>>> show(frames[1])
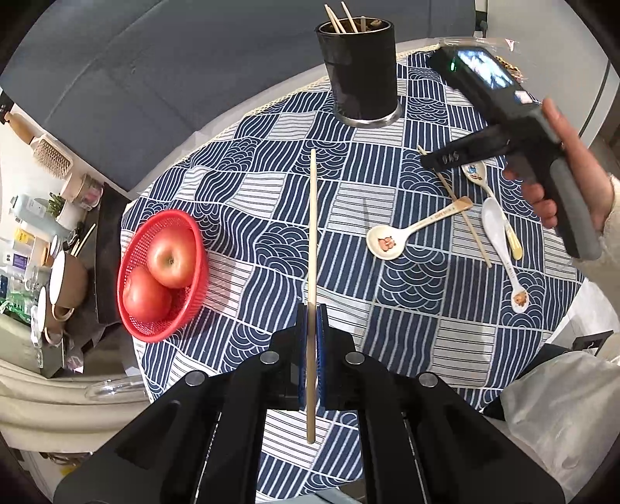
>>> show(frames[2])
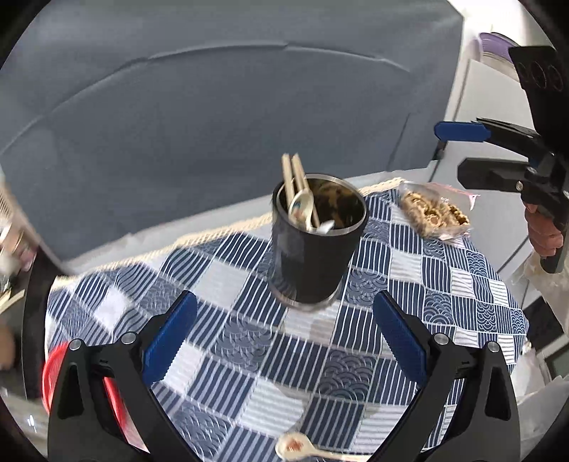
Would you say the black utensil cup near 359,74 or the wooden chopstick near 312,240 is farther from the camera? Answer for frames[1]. the black utensil cup
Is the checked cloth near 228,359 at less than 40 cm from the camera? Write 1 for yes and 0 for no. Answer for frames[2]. 1
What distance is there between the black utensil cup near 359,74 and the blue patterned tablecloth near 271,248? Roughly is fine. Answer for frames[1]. about 26 cm
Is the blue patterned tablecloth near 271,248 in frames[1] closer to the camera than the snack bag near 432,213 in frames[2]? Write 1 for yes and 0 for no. 1
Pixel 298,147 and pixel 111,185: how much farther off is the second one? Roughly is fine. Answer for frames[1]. about 7 cm
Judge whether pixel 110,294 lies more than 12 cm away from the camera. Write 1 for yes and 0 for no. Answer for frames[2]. 1
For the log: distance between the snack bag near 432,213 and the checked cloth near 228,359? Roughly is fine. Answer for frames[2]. about 51 cm
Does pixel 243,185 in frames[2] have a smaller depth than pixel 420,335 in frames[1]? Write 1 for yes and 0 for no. 0
